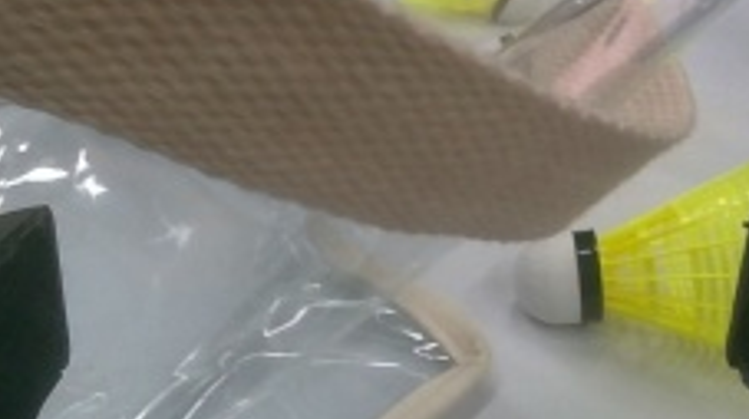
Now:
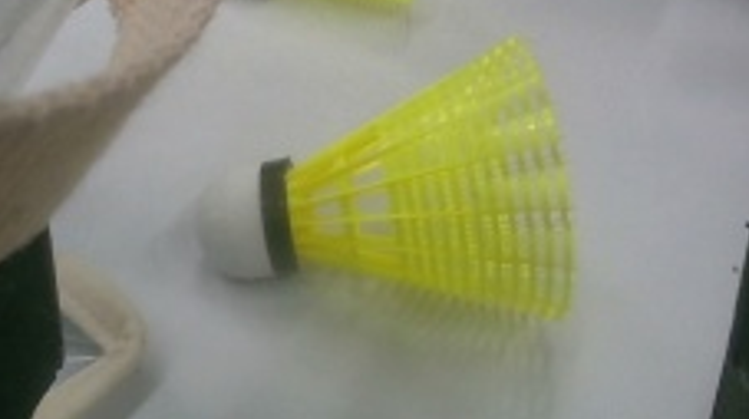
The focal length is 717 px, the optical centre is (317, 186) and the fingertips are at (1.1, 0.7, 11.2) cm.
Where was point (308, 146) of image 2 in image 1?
[606, 223]
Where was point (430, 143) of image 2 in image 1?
[727, 220]
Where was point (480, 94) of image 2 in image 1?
out of view
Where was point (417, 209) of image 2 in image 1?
[717, 271]
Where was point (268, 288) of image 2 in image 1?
[570, 333]
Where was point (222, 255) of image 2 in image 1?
[538, 301]
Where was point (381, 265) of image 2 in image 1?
[675, 319]
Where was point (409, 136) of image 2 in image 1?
[707, 214]
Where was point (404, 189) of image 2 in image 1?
[704, 255]
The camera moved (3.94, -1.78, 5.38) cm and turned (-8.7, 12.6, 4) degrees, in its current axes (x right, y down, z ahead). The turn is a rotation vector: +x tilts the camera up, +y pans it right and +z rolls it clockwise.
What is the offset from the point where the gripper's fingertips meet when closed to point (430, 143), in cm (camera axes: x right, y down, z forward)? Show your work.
Match in image 1: (727, 220)
Lens distortion: small
With the camera's turn undone = (727, 220) rotated by (8.7, -12.6, -4) degrees = (538, 91)
Disparity in x = 538 - 430 = 108 px
Pixels from centre = 538 - 317 = 221 px
Depth = (focal length · move right - pixels from centre · move ahead) / disparity = (717 · 3.94 - 221 · 5.38) / 108 = (2824.98 - 1188.98) / 108 = 1636 / 108 = 15.1 cm
Right of the camera = (x - centre x) · depth / focal length = (430 - 317) · 15.1 / 717 = 2.4 cm
Down from the camera = (y - centre y) · depth / focal length = (143 - 186) · 15.1 / 717 = -0.9 cm
From the fingertips = (right, down, depth) - fingertips = (2.4, -0.9, 15.1) - (1.1, 0.7, 11.2) = (1.3, -1.6, 3.9) cm
Is that point where the fingertips would close? no
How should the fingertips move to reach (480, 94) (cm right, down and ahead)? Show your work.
Match in image 1: out of view, so can't triangulate
Depth ≈ 14.5 cm
Right of the camera = (x - centre x) · depth / focal length = (480 - 317) · 14.5 / 717 = 3.3 cm
Down from the camera = (y - centre y) · depth / focal length = (94 - 186) · 14.5 / 717 = -1.9 cm
From the fingertips = (right, down, depth) - fingertips = (3.3, -1.9, 14.5) - (1.1, 0.7, 11.2) = (2.2, -2.6, 3.3) cm
Is that point where the fingertips would close? no
